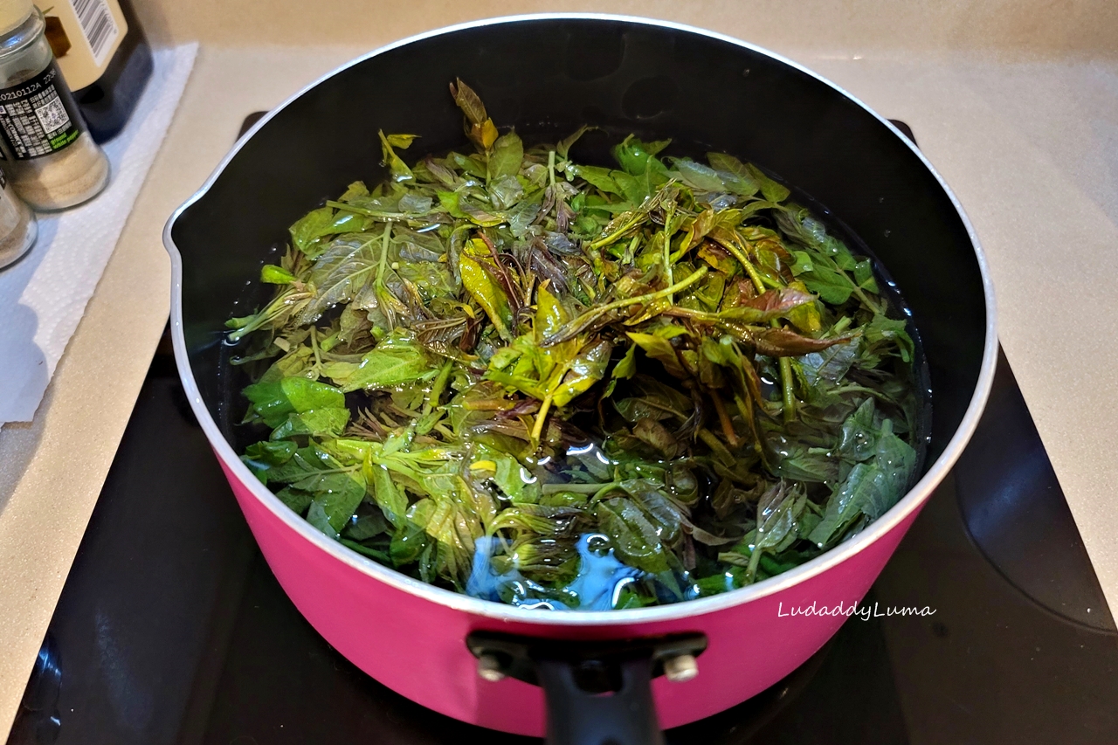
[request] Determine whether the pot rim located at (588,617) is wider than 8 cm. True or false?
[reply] true
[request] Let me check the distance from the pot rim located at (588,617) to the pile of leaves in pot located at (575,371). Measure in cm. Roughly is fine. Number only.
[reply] 7
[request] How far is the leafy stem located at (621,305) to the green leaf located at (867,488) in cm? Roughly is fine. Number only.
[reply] 8
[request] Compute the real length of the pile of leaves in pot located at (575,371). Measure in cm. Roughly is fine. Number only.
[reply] 19
